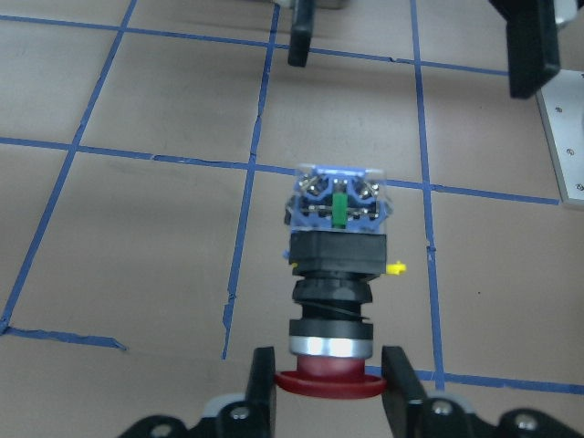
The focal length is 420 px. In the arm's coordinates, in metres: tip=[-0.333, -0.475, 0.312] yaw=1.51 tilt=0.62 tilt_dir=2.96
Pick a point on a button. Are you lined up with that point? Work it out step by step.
Button: pixel (336, 265)
Going straight down, the gripper lands at: (327, 372)
Gap right in the picture ≈ -0.002 m
Gap up in the picture ≈ 0.026 m
Picture right, in the arm's axes = (cos(yaw), sin(yaw)) = (cos(1.51), sin(1.51)) = (0.061, 0.998)
Picture up, in the arm's axes = (-sin(yaw), cos(yaw)) = (-0.998, 0.061)
Move = gap right × picture right + gap up × picture up = -0.002 × (0.061, 0.998) + 0.026 × (-0.998, 0.061) = (-0.026, 0.000) m
Target = tip + move = (-0.333, -0.475) + (-0.026, 0.000) = (-0.359, -0.475) m
Length of the move = √((-0.026)² + 0.000²) = 0.026 m
Lined up (within 0.02 m)? 0.026 ≥ 0.02, so no
